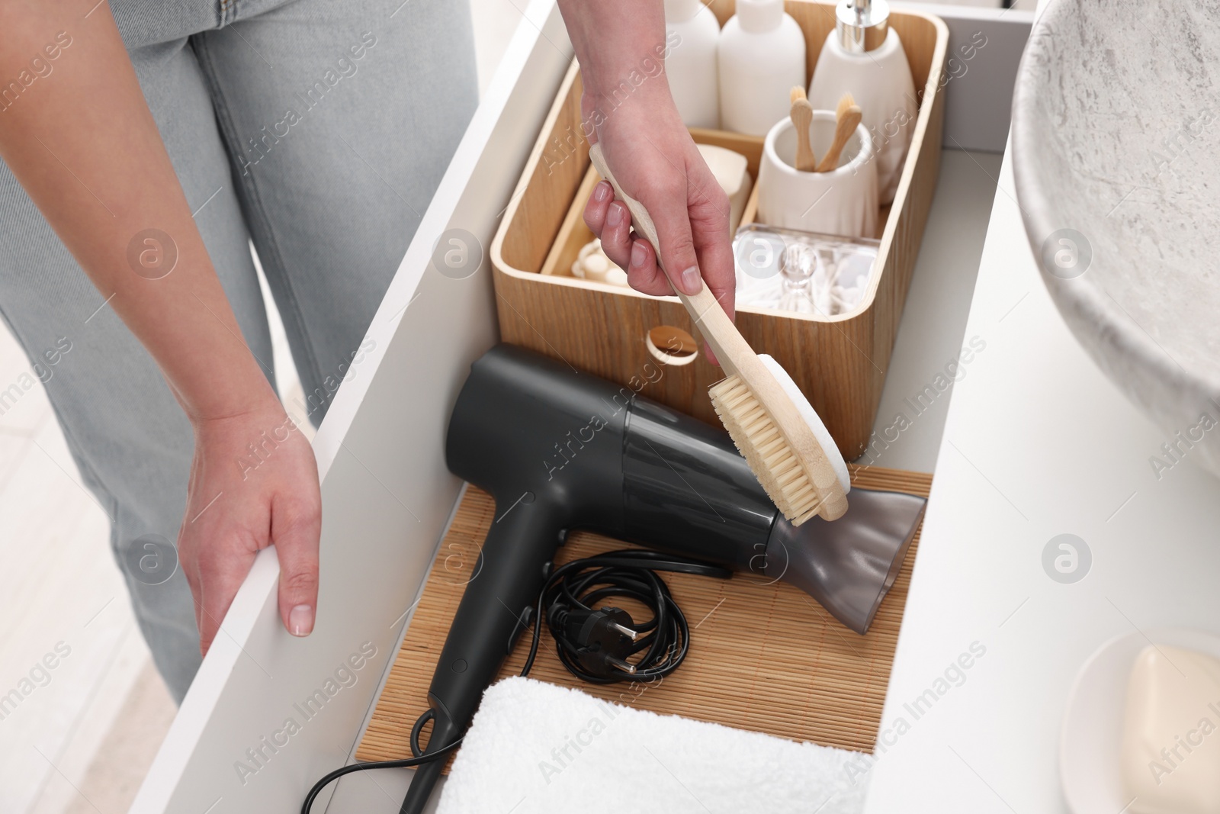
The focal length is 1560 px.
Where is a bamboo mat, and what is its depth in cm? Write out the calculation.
Pixel: (723, 661)
Endpoints: (406, 642), (894, 647)
Span in the image = sqrt((894 - 406)^2 + (647 - 642)^2) = 488 px
Physical span: about 27.8 cm
Distance from the camera = focal length * physical span / span in the image = 1560 * 27.8 / 488 = 88.9 cm
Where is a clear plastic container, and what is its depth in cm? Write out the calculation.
Pixel: (802, 270)
Endpoints: (736, 264), (871, 276)
Span in the image = sqrt((871 - 736)^2 + (276 - 264)^2) = 136 px
Physical span: about 8.6 cm
Distance from the camera = focal length * physical span / span in the image = 1560 * 8.6 / 136 = 98.6 cm
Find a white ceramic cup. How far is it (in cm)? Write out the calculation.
Pixel: (819, 189)
Endpoints: (762, 158), (876, 207)
Span in the image = sqrt((876 - 762)^2 + (207 - 158)^2) = 124 px
Physical span: about 7.9 cm
Distance from the camera = focal length * physical span / span in the image = 1560 * 7.9 / 124 = 99.4 cm
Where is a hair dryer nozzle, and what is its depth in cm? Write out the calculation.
Pixel: (848, 553)
Endpoints: (765, 575), (926, 506)
Span in the image = sqrt((926 - 765)^2 + (575 - 506)^2) = 175 px
Physical span: about 9.7 cm
Distance from the camera = focal length * physical span / span in the image = 1560 * 9.7 / 175 = 86.5 cm
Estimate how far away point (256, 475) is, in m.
0.802
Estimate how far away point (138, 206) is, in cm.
77.5
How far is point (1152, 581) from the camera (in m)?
0.653
